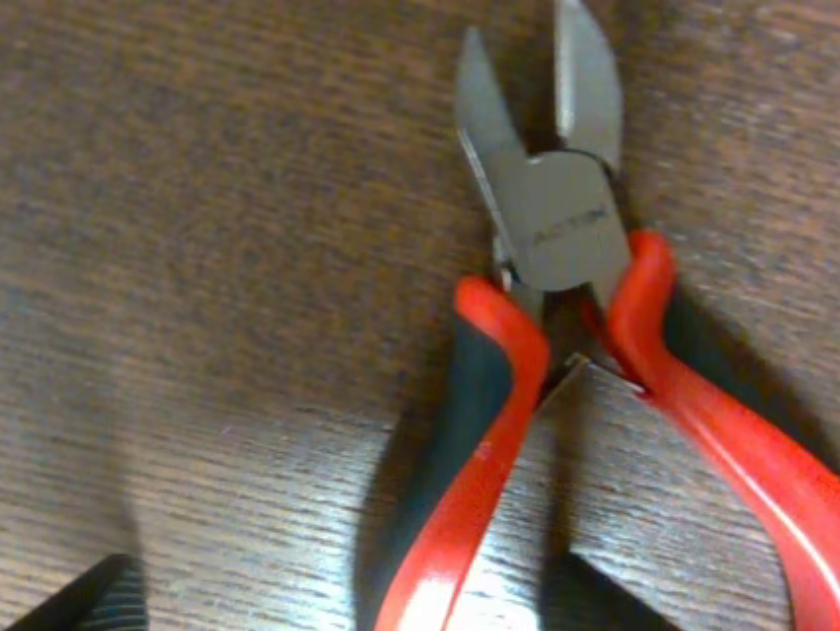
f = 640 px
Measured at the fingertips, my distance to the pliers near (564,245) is 58 mm.
